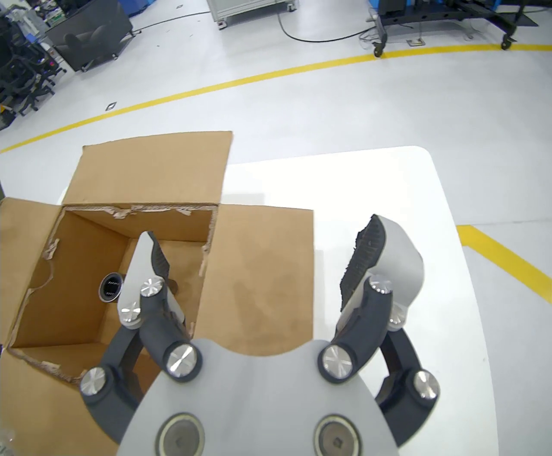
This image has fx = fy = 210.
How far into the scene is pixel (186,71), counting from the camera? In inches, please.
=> 79.7 in or so.
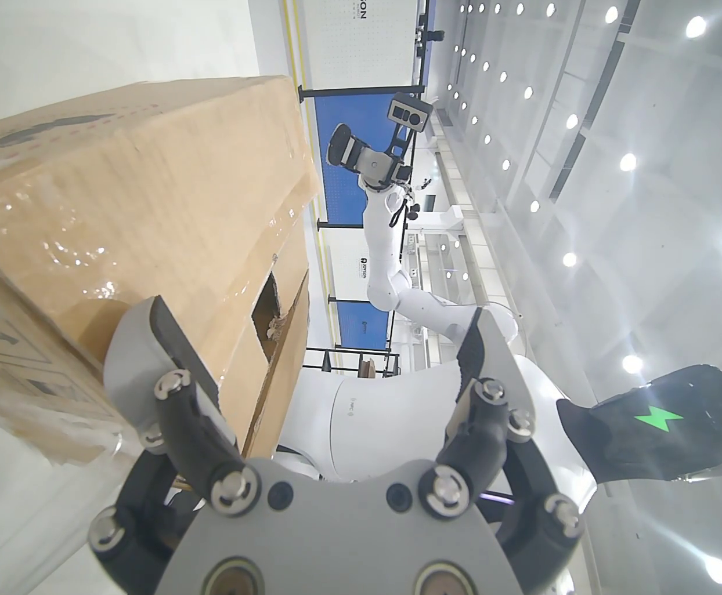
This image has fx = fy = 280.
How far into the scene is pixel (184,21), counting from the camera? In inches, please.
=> 12.2 in or so.
